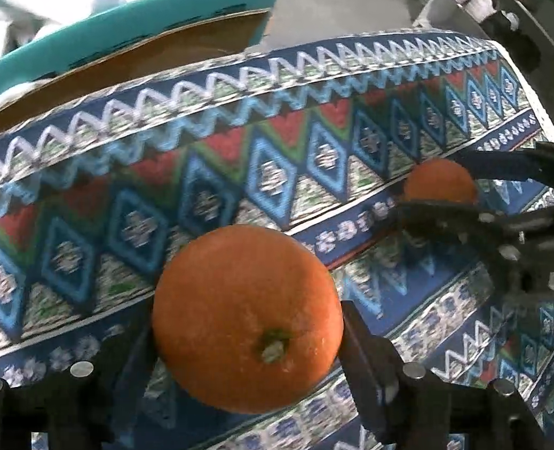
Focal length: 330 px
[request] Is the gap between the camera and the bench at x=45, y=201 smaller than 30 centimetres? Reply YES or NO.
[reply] YES
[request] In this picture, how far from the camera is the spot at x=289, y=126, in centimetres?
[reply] Maybe 16.9 centimetres.
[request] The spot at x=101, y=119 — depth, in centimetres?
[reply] The spot at x=101, y=119 sits about 13.1 centimetres away.
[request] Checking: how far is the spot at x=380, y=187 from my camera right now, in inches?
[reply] Close to 7.6 inches.
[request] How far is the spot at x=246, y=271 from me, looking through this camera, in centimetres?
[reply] It's roughly 8.8 centimetres from the lens.
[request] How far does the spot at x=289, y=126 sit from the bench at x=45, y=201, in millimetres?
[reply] Around 128 millimetres, point to point.
